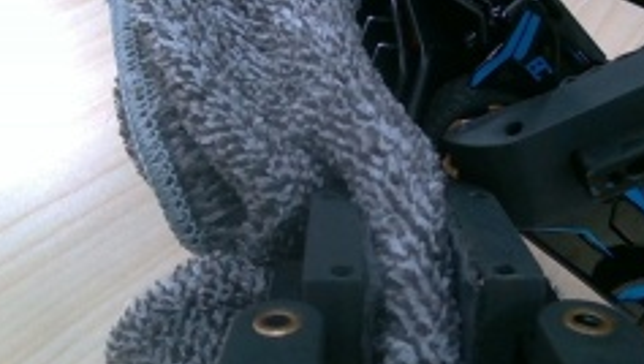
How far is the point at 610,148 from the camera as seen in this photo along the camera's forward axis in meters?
0.09

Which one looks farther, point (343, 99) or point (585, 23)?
point (585, 23)

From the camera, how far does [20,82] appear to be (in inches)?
11.53

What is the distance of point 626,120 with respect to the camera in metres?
0.09

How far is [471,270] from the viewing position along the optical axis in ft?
0.25

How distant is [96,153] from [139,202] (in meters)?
0.04

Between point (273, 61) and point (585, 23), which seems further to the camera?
point (585, 23)

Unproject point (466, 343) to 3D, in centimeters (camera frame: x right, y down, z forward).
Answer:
(2.0, 2.2, 8.0)

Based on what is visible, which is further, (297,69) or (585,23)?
(585,23)

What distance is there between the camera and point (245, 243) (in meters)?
0.11

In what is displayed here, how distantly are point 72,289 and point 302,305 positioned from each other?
17.5 cm

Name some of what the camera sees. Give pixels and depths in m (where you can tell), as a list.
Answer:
- cloth [270, 99]: 0.098 m
- car [487, 17]

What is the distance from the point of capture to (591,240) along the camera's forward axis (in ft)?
0.42

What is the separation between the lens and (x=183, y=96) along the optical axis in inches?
3.87

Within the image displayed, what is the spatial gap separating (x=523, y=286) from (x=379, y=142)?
1.20 inches

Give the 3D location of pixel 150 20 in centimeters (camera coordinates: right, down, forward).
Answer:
(-2.9, -2.8, 10.2)

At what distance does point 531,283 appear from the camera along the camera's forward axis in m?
0.07

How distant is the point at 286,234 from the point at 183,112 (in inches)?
1.05
